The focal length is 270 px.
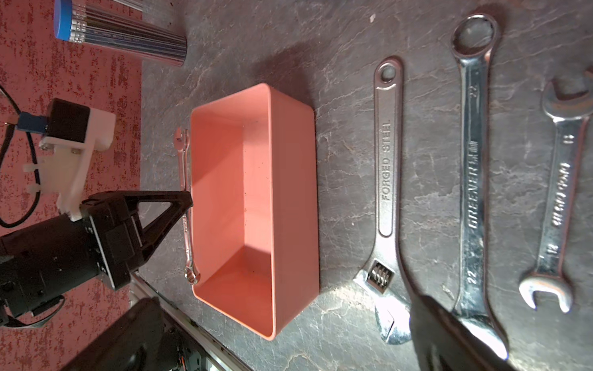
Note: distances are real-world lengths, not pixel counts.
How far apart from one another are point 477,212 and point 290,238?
162mm

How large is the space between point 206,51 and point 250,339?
1.527ft

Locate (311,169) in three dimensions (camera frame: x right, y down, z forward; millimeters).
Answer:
(17, -18, 317)

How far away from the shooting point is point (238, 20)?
0.414 m

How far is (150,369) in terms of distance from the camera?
99 mm

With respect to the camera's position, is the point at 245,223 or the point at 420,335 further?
the point at 245,223

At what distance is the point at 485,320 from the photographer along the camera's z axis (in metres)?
0.226

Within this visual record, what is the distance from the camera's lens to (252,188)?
15.85 inches

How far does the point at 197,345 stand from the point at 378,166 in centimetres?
46.7

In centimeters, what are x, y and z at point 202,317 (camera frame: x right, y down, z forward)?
(-17.9, 22.8, 51.5)

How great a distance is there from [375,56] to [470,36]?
8.2 centimetres

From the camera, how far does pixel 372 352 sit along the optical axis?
0.966 ft

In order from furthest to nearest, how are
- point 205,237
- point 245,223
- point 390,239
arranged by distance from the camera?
point 245,223 → point 205,237 → point 390,239

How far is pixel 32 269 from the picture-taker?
0.609ft

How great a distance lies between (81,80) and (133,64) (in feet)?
0.451

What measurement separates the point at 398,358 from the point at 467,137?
0.202 m

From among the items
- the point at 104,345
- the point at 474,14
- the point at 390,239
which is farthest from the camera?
the point at 390,239

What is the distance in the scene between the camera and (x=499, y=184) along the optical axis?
218mm

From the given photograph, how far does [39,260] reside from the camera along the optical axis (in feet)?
0.621

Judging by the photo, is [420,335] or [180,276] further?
[180,276]

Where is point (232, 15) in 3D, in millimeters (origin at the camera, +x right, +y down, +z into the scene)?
(-107, -264, 421)

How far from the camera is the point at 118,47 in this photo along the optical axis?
445mm

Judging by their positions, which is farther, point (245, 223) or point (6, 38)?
point (6, 38)
